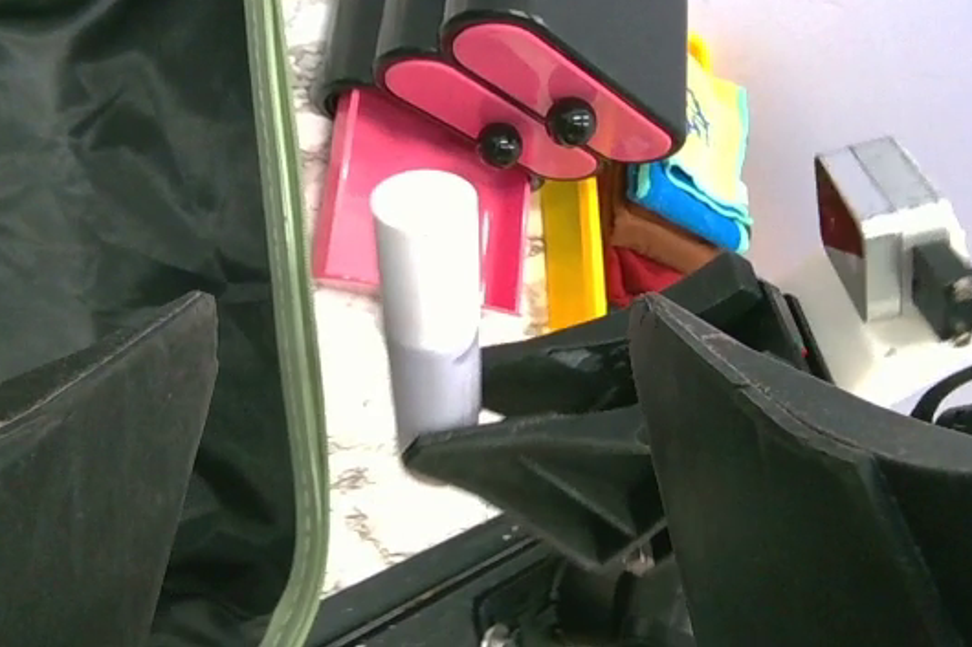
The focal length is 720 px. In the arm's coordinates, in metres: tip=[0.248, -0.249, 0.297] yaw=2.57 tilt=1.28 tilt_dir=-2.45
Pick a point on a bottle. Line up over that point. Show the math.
Bottle: pixel (431, 303)
Where the gripper would land: (41, 372)
Error right in the picture ≈ 0.042 m
Error up in the picture ≈ 0.011 m
Picture right, in the arm's axes = (cos(yaw), sin(yaw)) = (cos(2.57), sin(2.57)) = (-0.841, 0.541)
Picture up, in the arm's axes = (-sin(yaw), cos(yaw)) = (-0.541, -0.841)
Move = error right * picture right + error up * picture up = 0.042 * (-0.841, 0.541) + 0.011 * (-0.541, -0.841) = (-0.041, 0.013) m
New position = tip + move = (0.248, -0.249) + (-0.041, 0.013) = (0.207, -0.236) m
Distance to move = sqrt((-0.041)^2 + 0.013^2) = 0.043 m
Lined up before the move (within 0.02 m)? 0.043 >= 0.02, so no
